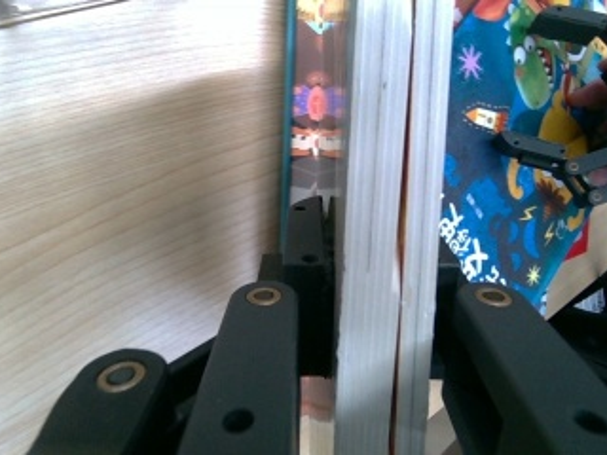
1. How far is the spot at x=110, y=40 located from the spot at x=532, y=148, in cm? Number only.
23.9
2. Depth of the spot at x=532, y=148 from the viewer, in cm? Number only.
25.1
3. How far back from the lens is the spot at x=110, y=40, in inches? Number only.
7.1
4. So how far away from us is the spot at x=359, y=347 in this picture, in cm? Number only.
7.2
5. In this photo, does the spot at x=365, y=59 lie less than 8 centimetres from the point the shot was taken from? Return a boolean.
True
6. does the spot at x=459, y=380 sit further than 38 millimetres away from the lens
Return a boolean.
True
